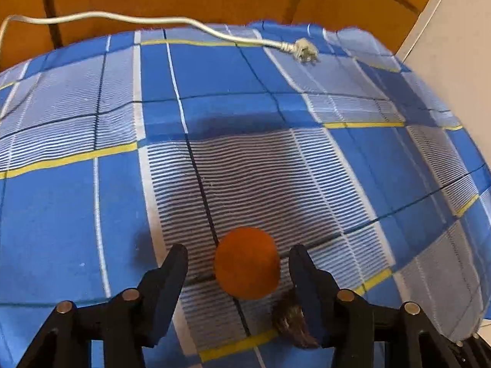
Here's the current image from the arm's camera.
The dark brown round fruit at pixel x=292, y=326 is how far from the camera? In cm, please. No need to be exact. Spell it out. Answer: Eleven centimetres
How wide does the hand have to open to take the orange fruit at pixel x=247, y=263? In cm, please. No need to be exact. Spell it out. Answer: Four centimetres
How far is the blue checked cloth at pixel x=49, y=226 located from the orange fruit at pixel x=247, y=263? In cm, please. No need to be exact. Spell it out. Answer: Fourteen centimetres
